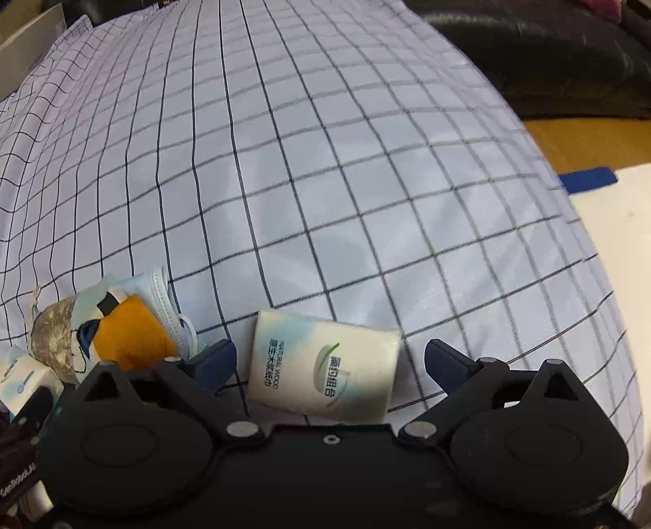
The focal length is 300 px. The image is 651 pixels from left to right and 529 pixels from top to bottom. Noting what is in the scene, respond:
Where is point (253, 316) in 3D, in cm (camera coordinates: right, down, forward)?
(-4.2, 2.5, 15.8)

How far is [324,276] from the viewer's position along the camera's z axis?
0.527ft

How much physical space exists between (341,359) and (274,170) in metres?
0.120

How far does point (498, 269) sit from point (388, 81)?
0.167 metres

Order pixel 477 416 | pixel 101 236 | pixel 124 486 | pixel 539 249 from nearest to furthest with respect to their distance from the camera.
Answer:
pixel 124 486, pixel 477 416, pixel 539 249, pixel 101 236

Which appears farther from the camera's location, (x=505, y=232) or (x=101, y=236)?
(x=101, y=236)

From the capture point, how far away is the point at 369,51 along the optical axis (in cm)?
22.7

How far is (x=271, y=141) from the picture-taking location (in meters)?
0.189

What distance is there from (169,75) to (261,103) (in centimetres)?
13.4

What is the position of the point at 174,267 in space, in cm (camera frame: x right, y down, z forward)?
(-9.8, -0.1, 17.2)

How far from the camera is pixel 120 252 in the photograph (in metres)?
0.177

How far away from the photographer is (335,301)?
156 mm

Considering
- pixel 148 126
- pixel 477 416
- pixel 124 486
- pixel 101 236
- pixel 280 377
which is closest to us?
pixel 124 486

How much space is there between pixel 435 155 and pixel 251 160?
11.9 centimetres

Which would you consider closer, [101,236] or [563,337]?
[563,337]

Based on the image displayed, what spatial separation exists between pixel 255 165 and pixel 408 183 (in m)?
0.096

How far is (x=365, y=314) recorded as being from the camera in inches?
6.04

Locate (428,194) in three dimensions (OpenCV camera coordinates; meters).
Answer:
(0.057, -0.044, 0.169)

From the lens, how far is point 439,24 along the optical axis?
1.094 ft

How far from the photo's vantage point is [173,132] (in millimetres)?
201

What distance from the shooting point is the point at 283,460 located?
5.3 cm

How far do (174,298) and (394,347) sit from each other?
5.07 inches

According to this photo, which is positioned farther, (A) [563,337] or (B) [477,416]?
(A) [563,337]
